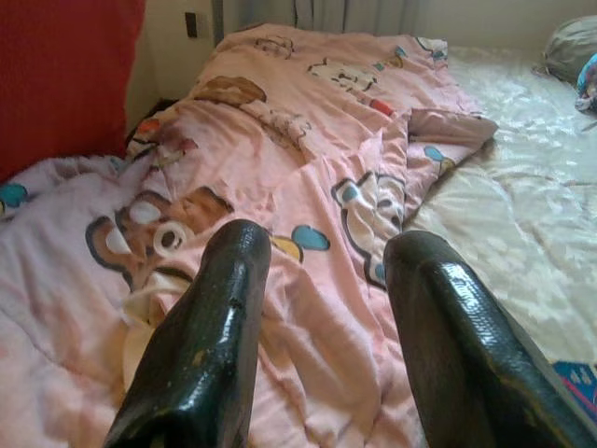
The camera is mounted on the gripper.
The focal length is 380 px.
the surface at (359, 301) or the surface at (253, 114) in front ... the surface at (359, 301)
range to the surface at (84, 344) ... 33 cm
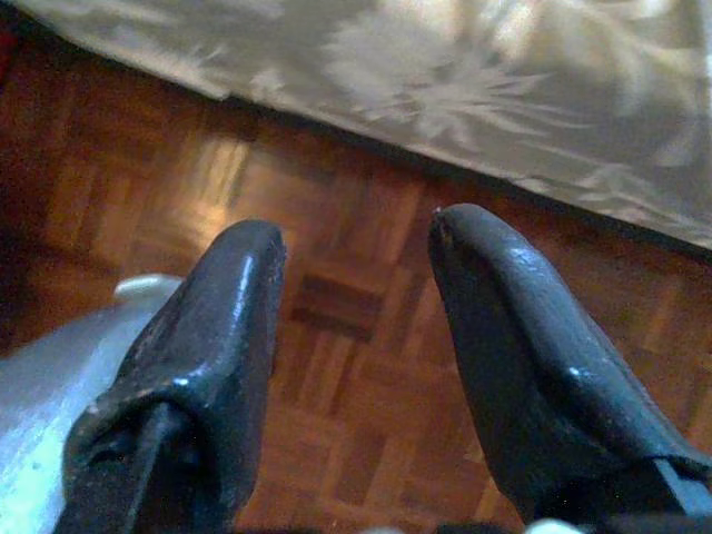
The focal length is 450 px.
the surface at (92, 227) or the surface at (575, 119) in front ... the surface at (575, 119)
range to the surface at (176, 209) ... 66 cm
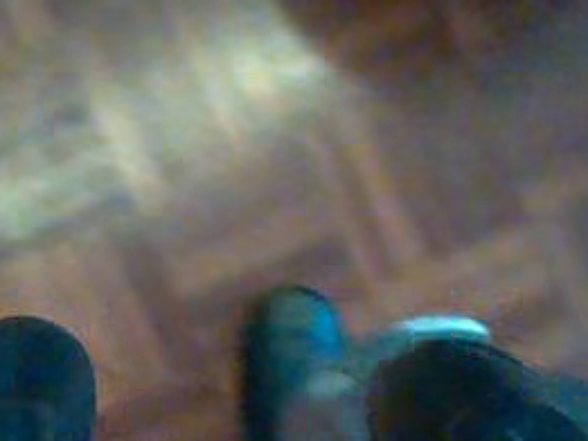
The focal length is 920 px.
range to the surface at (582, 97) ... 69 cm
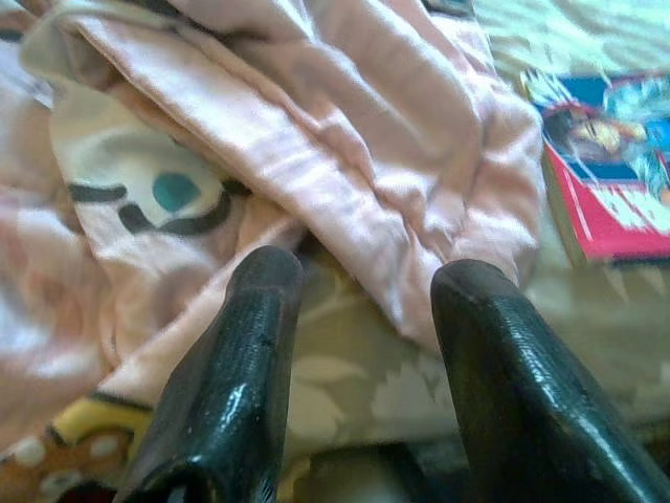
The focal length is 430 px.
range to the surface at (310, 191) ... 20 cm
